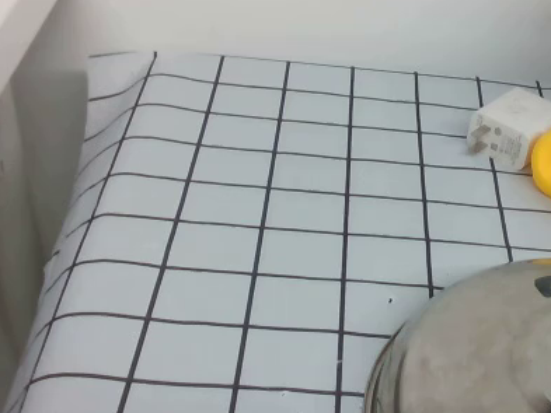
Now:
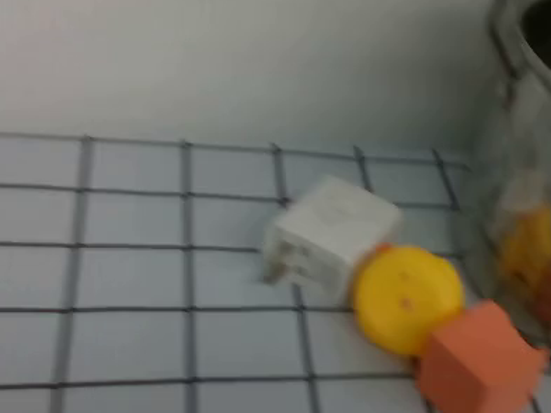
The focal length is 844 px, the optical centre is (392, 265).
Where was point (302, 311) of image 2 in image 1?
[495, 172]
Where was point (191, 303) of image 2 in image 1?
[422, 161]
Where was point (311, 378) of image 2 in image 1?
[500, 208]
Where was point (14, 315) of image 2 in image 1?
[317, 158]
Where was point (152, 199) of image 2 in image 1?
[395, 104]
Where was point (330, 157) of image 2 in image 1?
[518, 86]
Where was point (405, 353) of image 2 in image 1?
out of view
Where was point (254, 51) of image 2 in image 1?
[469, 4]
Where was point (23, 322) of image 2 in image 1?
[322, 162]
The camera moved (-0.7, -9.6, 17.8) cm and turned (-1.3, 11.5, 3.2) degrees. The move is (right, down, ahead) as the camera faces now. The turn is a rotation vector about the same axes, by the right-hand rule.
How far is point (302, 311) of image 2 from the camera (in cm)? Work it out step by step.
In image 1: (495, 172)
Lens distortion: small
With the camera's turn undone = (495, 172) rotated by (1.3, -11.5, -3.2) degrees = (319, 152)
Shift in y = 152 - 311 = -159 px
Pixels from centre = 152 - 265 = -113 px
Depth = (focal length * move down - pixels from centre * move ahead) / shift = (844 * (-9.6) - (-113) * 17.8) / (-159) = (-8102.4 - (-2011.4)) / (-159) = -6091 / (-159) = 38.3 cm
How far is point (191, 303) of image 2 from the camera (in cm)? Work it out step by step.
In image 1: (422, 161)
Lens distortion: small
With the camera's turn undone = (422, 161) rotated by (1.3, -11.5, -3.2) degrees = (245, 143)
Shift in y = 143 - 303 = -160 px
Pixels from centre = 143 - 265 = -122 px
Depth = (focal length * move down - pixels from centre * move ahead) / shift = (844 * (-9.6) - (-122) * 17.8) / (-160) = (-8102.4 - (-2171.6)) / (-160) = -5930.8 / (-160) = 37.1 cm
